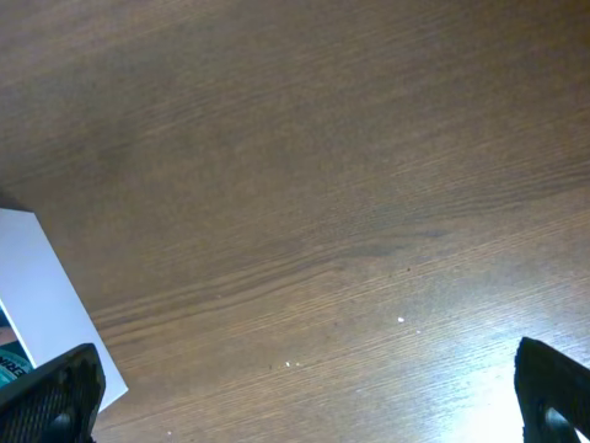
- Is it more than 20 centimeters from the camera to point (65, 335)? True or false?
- True
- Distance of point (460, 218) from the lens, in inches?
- That's 14.2 inches.
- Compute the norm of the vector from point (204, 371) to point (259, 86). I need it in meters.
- Roughly 0.267 meters in a straight line.
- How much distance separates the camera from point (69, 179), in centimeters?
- 37.7 centimeters, roughly.
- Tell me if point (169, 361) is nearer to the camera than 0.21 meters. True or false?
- False
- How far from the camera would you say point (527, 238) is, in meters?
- Maybe 0.356 meters.
